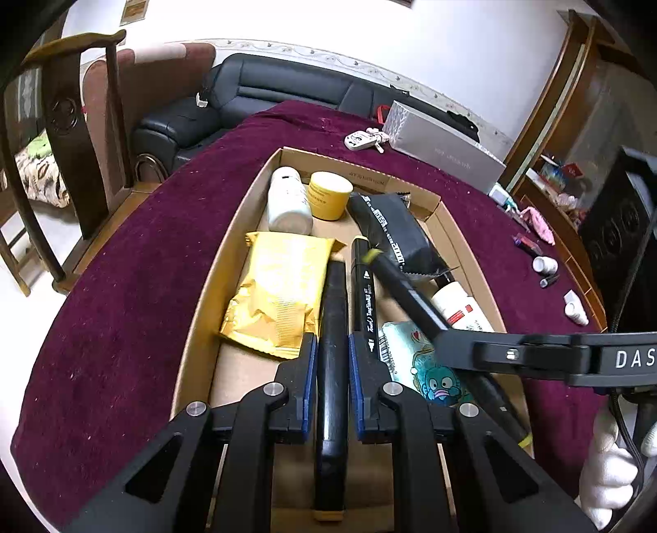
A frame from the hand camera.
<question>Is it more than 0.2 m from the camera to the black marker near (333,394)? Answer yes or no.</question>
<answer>No.</answer>
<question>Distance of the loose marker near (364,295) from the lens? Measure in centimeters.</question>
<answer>It's roughly 15 cm from the lens.</answer>
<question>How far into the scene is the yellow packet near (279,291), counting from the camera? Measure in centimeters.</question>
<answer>Around 13 cm.</answer>
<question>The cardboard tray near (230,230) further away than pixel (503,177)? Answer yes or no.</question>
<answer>No.</answer>
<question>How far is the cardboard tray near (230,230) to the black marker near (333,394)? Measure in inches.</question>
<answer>Close to 4 in.</answer>
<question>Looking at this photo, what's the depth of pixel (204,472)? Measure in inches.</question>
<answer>Roughly 2 in from the viewpoint.</answer>
